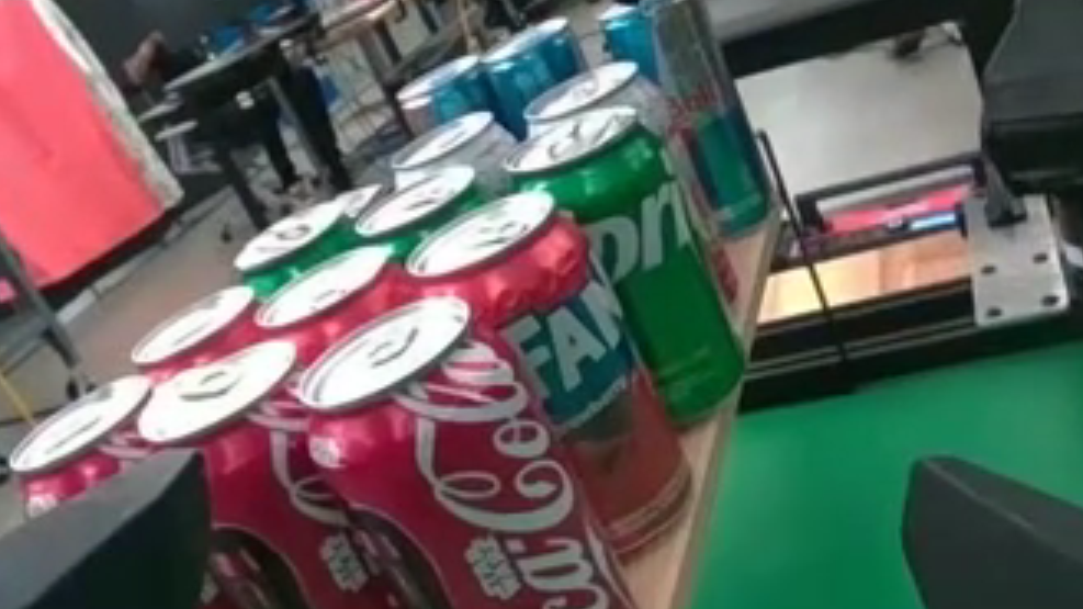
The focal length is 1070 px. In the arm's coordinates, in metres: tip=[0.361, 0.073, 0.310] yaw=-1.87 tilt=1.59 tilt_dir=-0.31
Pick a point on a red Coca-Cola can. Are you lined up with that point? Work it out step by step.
Red Coca-Cola can: at (442, 455)
Where the gripper would land if it went straight down: below the image
Offset right in the image ≈ -0.044 m
Offset up in the image ≈ 0.154 m
Image right, in the arm's axes = (cos(yaw), sin(yaw)) = (cos(-1.87), sin(-1.87)) = (-0.295, -0.956)
Image up, in the arm's axes = (-sin(yaw), cos(yaw)) = (0.956, -0.295)
Move = offset right × image right + offset up × image up = -0.044 × (-0.295, -0.956) + 0.154 × (0.956, -0.295) = (0.160, -0.003) m
Target = tip + move = (0.361, 0.073) + (0.160, -0.003) = (0.521, 0.070) m
Length of the move = √(0.160² + (-0.003)²) = 0.160 m
Lined up (within 0.02 m)? 0.160 ≥ 0.02, so no
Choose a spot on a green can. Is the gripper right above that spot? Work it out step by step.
Green can: at (590, 156)
Where the gripper would land if it went straight down: below the image
Offset right in the image ≈ 0.025 m
Offset up in the image ≈ 0.285 m
Image right, in the arm's axes = (cos(yaw), sin(yaw)) = (cos(-1.87), sin(-1.87)) = (-0.295, -0.956)
Image up, in the arm's axes = (-sin(yaw), cos(yaw)) = (0.956, -0.295)
Move = offset right × image right + offset up × image up = 0.025 × (-0.295, -0.956) + 0.285 × (0.956, -0.295) = (0.265, -0.108) m
Target = tip + move = (0.361, 0.073) + (0.265, -0.108) = (0.626, -0.035) m
Length of the move = √(0.265² + (-0.108)²) = 0.286 m
Lined up (within 0.02 m)? 0.286 ≥ 0.02, so no
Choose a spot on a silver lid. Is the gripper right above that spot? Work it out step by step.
Silver lid: at (209, 396)
Where the gripper would land if it went straight down: below the image
Offset right in the image ≈ -0.112 m
Offset up in the image ≈ 0.204 m
Image right, in the arm's axes = (cos(yaw), sin(yaw)) = (cos(-1.87), sin(-1.87)) = (-0.295, -0.956)
Image up, in the arm's axes = (-sin(yaw), cos(yaw)) = (0.956, -0.295)
Move = offset right × image right + offset up × image up = -0.112 × (-0.295, -0.956) + 0.204 × (0.956, -0.295) = (0.228, 0.047) m
Target = tip + move = (0.361, 0.073) + (0.228, 0.047) = (0.589, 0.120) m
Length of the move = √(0.228² + 0.047²) = 0.233 m
Lined up (within 0.02 m)? 0.233 ≥ 0.02, so no
